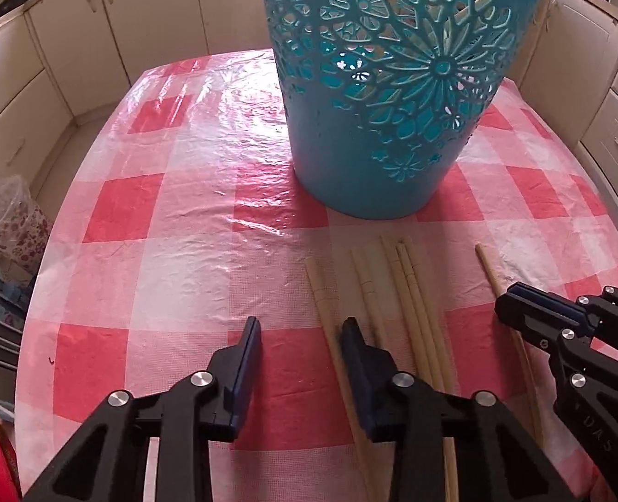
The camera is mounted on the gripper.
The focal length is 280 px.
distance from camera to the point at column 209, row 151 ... 0.186m
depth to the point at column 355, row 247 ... 0.150m
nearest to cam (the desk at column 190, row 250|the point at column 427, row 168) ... The point at column 427, row 168
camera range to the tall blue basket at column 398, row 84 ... 0.082m
